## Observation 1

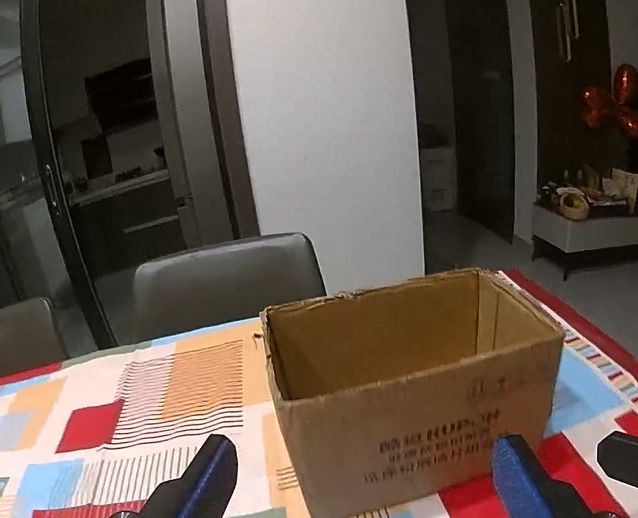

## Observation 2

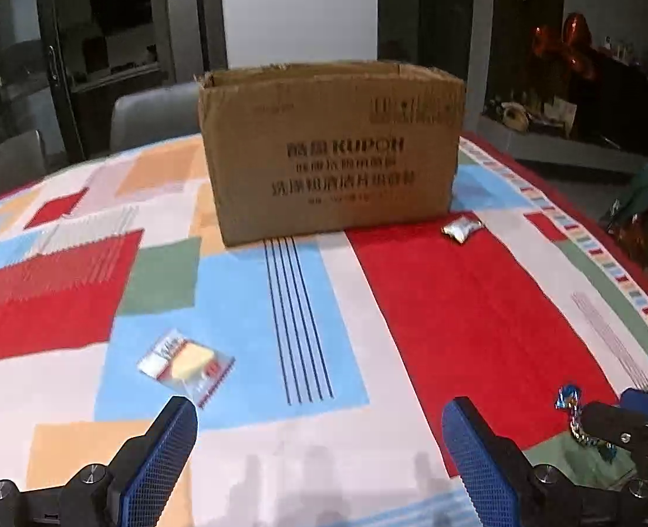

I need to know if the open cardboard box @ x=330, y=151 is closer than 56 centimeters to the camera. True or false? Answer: True.
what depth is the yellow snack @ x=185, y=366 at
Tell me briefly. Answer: About 22.1 centimeters.
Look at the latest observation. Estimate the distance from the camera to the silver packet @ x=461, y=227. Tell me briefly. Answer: 34.8 centimeters.
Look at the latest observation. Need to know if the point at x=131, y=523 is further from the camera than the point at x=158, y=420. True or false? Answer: False.
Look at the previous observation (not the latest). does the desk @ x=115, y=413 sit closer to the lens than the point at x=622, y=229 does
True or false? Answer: True.
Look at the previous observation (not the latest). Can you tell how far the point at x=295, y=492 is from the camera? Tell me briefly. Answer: About 35.3 centimeters from the camera.
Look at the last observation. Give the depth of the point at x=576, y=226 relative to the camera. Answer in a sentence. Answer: It's 37.8 centimeters away.
